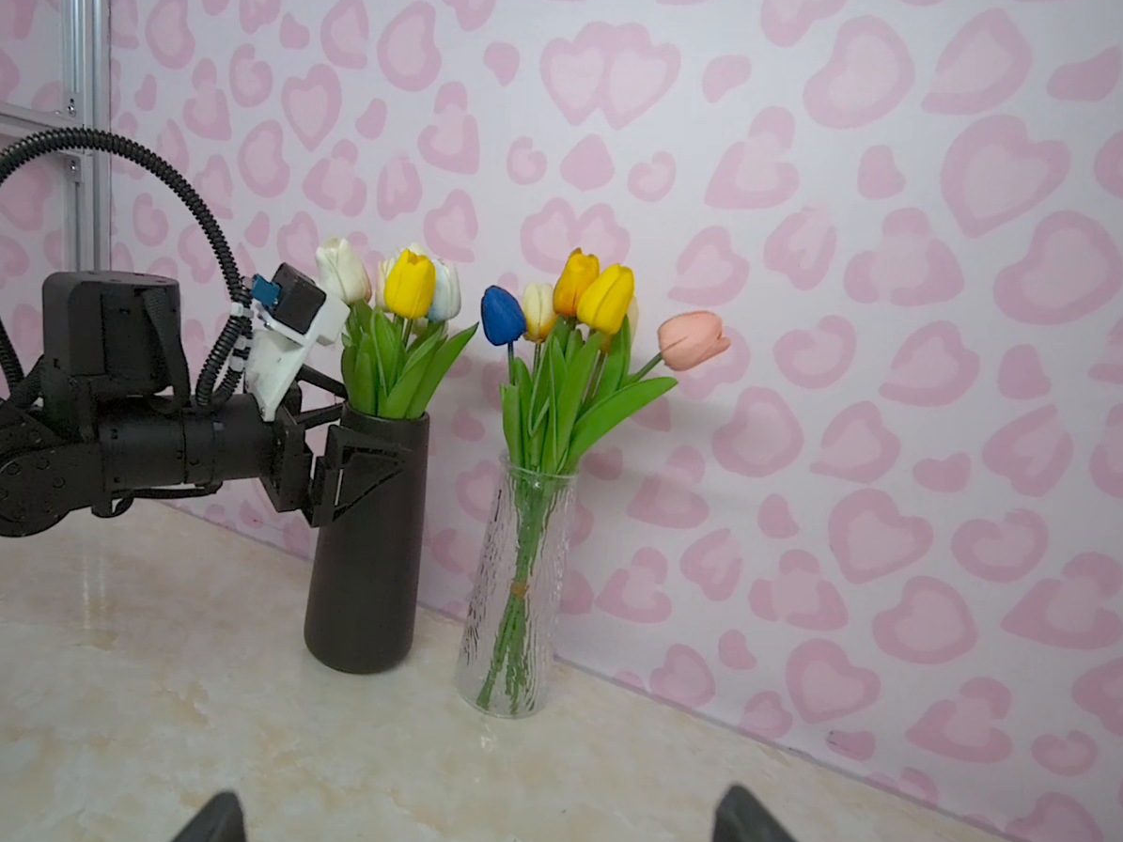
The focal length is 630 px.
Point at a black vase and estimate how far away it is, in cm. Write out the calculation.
Position in the image: (365, 562)
Endpoints: (352, 673), (387, 418)
Apparent span = √((387 − 352)² + (673 − 418)²) = 257 px
Real span ≈ 21.0 cm
Depth = focal length × real span / apparent span = 630 × 21.0 / 257 = 51.5 cm
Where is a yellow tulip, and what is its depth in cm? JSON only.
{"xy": [603, 307], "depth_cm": 43.1}
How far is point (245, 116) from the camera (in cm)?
68.5
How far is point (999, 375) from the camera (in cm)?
47.1
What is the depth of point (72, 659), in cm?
50.4
